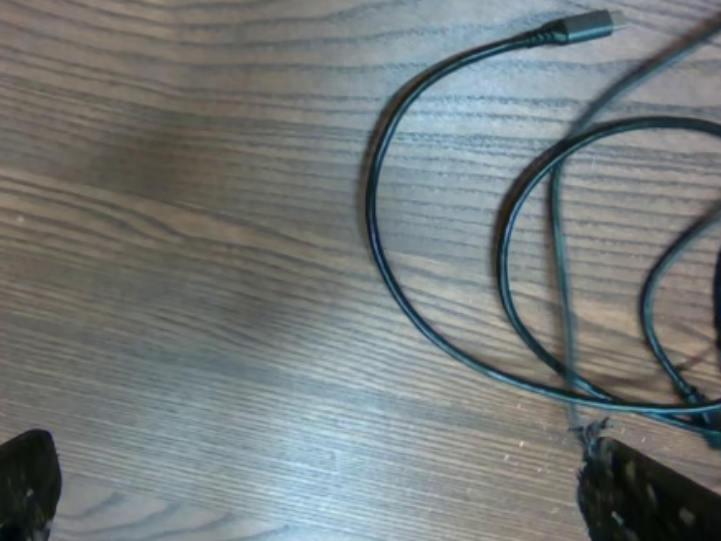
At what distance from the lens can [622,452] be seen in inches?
3.42

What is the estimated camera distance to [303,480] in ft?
0.948

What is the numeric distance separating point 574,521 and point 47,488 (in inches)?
11.76

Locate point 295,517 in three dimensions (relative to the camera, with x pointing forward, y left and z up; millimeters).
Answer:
(295, 37, -137)

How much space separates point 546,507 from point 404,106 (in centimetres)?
23.0

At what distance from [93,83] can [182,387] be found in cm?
15.0

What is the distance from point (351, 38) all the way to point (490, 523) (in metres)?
0.264

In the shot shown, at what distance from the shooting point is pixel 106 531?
0.950 feet

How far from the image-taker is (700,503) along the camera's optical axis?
2.79 inches

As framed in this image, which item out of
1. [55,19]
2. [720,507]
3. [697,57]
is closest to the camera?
[720,507]

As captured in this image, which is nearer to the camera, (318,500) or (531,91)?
(531,91)

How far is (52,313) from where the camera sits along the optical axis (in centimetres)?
25.3

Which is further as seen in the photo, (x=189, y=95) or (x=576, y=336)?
(x=576, y=336)

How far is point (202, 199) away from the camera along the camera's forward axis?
24.3 cm

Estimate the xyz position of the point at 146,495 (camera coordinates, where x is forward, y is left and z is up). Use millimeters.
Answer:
(285, 117, -123)

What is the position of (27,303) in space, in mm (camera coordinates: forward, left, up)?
(250, 163, -16)

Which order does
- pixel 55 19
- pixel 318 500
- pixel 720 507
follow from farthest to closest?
pixel 318 500, pixel 55 19, pixel 720 507

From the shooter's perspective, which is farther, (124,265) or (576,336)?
(576,336)

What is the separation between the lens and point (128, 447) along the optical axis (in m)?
0.276

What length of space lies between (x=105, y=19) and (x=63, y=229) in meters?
0.095

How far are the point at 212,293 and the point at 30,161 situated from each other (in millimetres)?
101

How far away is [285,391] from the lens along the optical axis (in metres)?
0.273

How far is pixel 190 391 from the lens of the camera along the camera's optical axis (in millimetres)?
269
